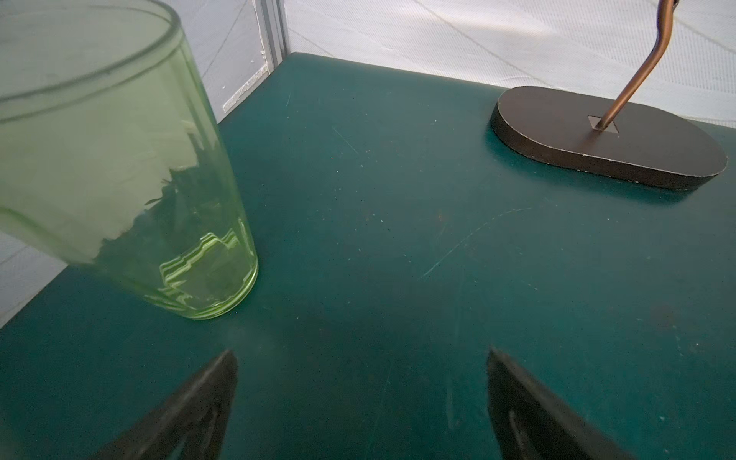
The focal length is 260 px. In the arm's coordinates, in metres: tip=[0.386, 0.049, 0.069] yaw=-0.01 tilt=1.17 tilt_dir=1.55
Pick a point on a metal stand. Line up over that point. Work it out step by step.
Metal stand: pixel (605, 139)
Spot straight below the gripper: (362, 398)
Gap right in the image ≈ 0.246 m
Gap up in the image ≈ 0.208 m
Image right, in the arm's axes = (cos(yaw), sin(yaw)) = (cos(-0.01), sin(-0.01)) = (1.000, -0.010)
Image up, in the arm's axes = (-sin(yaw), cos(yaw)) = (0.010, 1.000)
Move = gap right × image right + gap up × image up = 0.246 × (1.000, -0.010) + 0.208 × (0.010, 1.000) = (0.248, 0.206) m
New position = tip + move = (0.386, 0.049) + (0.248, 0.206) = (0.634, 0.255) m
Distance to move = √(0.248² + 0.206²) = 0.322 m
Already lined up (within 0.02 m)? 0.322 ≥ 0.02, so no
